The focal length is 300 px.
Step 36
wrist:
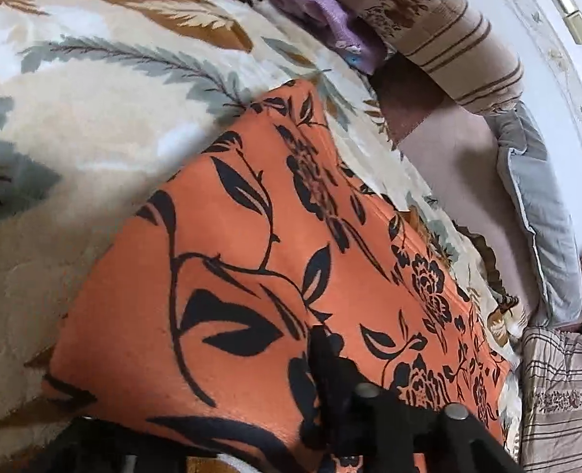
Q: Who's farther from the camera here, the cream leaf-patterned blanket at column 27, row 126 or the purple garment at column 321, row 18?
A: Ranking the cream leaf-patterned blanket at column 27, row 126 and the purple garment at column 321, row 18 by depth, the farther comes out as the purple garment.
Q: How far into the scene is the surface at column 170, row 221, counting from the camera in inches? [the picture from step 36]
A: The surface at column 170, row 221 is at a depth of 3.2 in.
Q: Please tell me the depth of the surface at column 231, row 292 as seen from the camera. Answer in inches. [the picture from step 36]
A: The surface at column 231, row 292 sits 3.2 in from the camera.
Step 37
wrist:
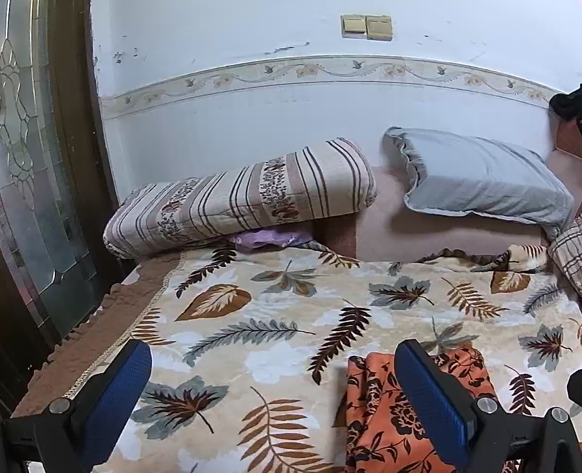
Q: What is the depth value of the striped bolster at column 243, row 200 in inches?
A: The striped bolster at column 243, row 200 is at a depth of 26.8 in.
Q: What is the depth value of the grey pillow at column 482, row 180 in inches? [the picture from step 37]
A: From the lens, the grey pillow at column 482, row 180 is about 25.8 in away.
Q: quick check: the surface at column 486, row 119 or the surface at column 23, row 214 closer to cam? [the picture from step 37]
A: Between the surface at column 23, row 214 and the surface at column 486, row 119, the nearer to the camera turns out to be the surface at column 23, row 214.
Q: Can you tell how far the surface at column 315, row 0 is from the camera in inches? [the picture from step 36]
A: The distance from the camera to the surface at column 315, row 0 is 12.3 in.
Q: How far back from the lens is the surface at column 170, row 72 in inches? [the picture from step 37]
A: The distance between the lens and the surface at column 170, row 72 is 38.1 in.
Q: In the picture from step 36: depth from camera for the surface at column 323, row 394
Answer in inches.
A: The distance between the lens and the surface at column 323, row 394 is 3.1 in.
